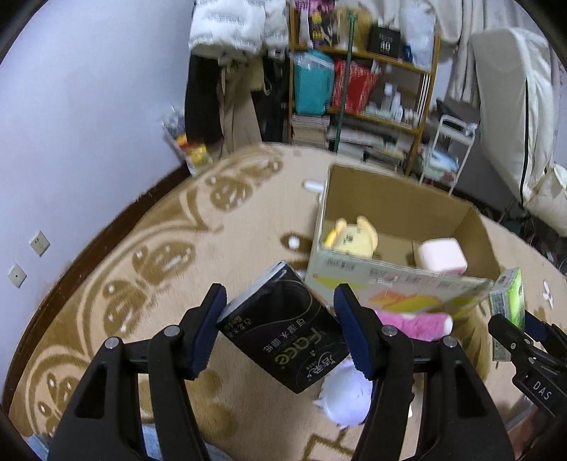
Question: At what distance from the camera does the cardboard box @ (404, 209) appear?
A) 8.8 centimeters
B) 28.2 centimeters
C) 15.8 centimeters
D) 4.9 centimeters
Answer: B

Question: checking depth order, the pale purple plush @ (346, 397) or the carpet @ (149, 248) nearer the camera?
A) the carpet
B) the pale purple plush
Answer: B

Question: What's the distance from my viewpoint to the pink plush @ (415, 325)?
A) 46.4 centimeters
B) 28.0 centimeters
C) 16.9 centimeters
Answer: C

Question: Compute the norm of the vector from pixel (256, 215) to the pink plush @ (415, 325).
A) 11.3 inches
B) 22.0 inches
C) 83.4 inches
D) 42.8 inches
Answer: A

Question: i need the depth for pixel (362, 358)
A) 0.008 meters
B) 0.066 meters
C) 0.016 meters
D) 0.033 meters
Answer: B

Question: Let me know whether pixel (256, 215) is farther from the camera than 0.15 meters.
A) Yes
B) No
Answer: A

